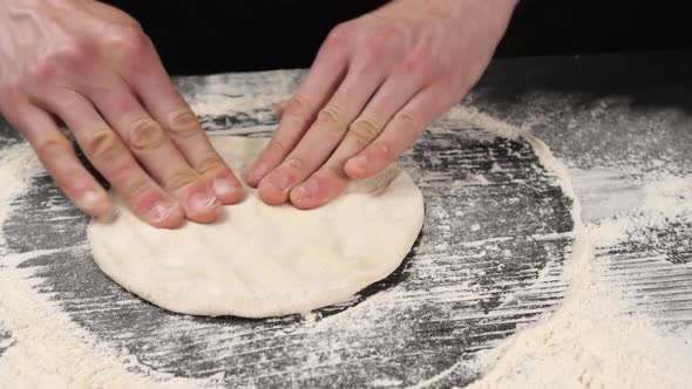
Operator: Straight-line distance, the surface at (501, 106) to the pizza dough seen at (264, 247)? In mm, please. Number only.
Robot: 244
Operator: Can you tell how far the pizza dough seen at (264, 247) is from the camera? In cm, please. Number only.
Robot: 56.9
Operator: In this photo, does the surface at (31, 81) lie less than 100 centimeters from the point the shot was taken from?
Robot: yes
